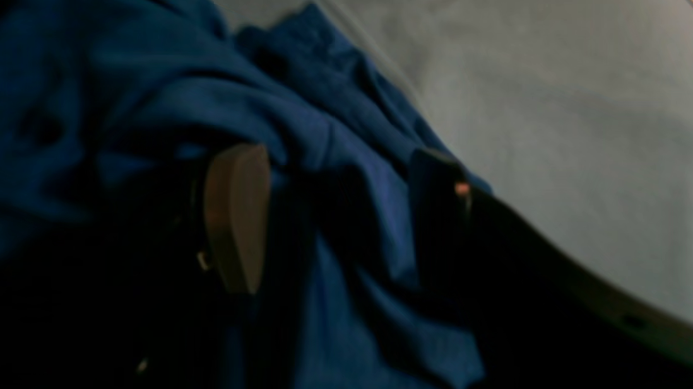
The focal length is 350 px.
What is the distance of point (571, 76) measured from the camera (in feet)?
0.723

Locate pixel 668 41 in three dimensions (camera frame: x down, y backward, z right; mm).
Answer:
(-105, -239, 221)

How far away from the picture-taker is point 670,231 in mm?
206

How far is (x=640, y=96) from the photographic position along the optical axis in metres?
0.225

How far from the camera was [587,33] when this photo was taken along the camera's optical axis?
23.0 cm

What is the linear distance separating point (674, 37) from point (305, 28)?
0.258m

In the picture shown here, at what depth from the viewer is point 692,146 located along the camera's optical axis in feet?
0.728

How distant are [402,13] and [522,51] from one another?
79mm

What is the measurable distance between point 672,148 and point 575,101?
6.9 centimetres

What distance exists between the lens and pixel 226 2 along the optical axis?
0.632ft

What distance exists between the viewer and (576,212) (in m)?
0.199

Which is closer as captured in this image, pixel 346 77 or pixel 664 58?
pixel 346 77

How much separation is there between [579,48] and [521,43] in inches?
1.64

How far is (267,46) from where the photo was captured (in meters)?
0.164

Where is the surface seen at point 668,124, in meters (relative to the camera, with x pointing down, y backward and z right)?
(-0.045, -0.223, 0.204)

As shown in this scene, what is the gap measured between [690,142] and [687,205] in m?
0.043

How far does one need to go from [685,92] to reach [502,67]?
13.0 centimetres

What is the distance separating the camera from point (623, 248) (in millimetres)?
199

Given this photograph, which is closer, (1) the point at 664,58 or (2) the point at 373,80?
(2) the point at 373,80

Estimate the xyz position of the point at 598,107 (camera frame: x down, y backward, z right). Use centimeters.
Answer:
(-5.4, -21.8, 15.7)
